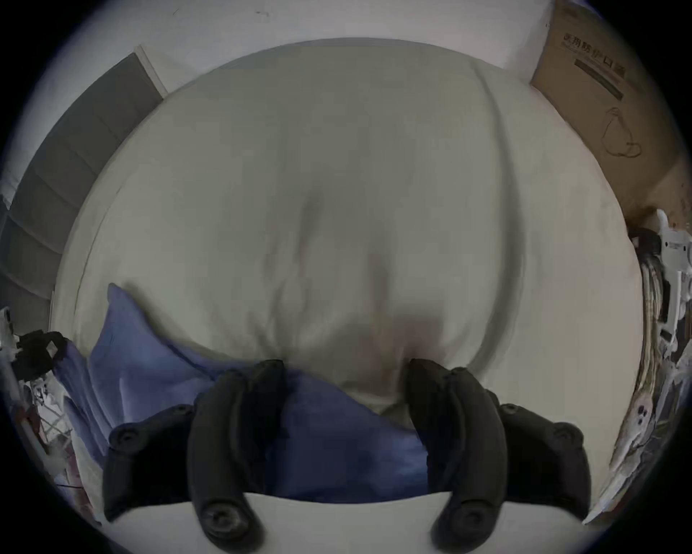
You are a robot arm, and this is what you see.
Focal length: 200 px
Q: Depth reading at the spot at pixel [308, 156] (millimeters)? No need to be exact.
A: 123 millimetres
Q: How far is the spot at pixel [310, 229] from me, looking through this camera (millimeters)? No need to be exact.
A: 107 millimetres
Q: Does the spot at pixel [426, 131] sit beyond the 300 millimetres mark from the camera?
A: no
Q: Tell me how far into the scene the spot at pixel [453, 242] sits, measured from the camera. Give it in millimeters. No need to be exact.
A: 100 millimetres
